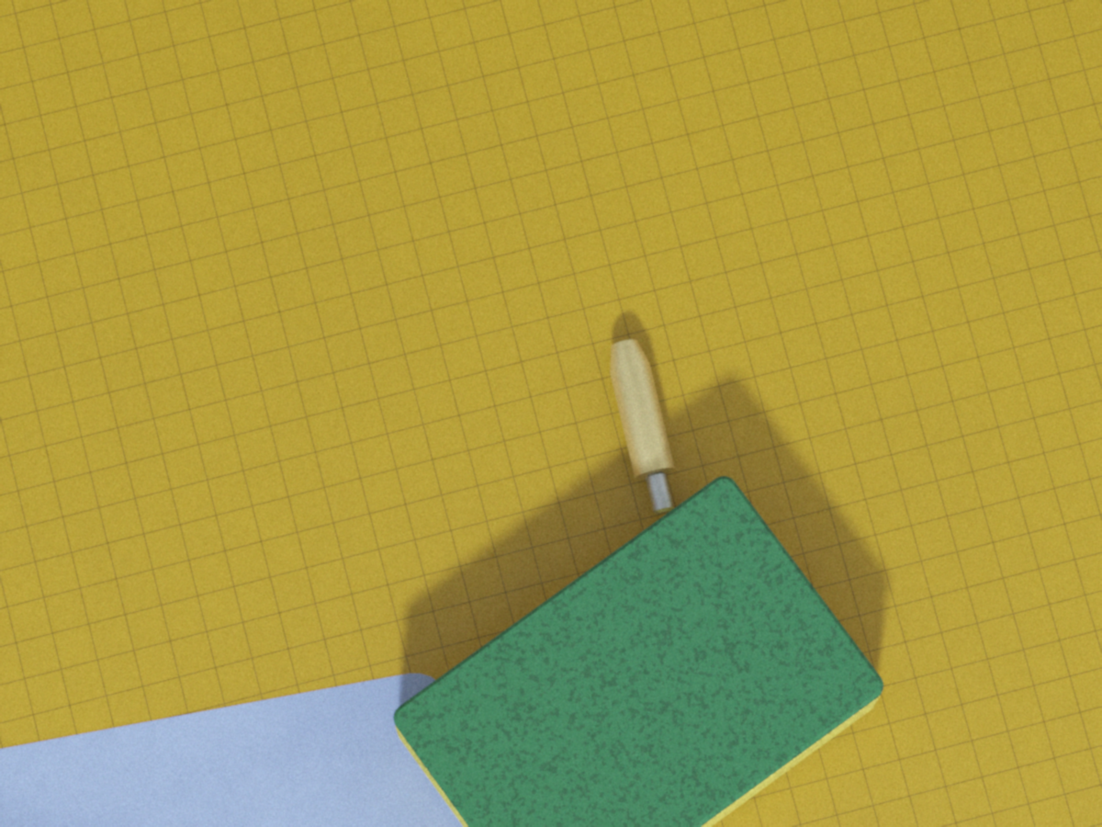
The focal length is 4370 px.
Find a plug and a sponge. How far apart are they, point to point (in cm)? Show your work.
Plug: pixel (642, 421), depth ≈ 117.3 cm
Sponge: pixel (646, 685), depth ≈ 113.8 cm
Offset across the image ≈ 6.9 cm
Depth offset = 117.3 - 113.8 = 3.5 cm
Straight-line distance = √(offset across the image² + depth offset²) = √(6.9² + 3.5²) = 7.7 cm
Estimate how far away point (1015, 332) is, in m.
1.189
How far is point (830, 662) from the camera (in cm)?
113.9
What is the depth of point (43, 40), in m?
1.205
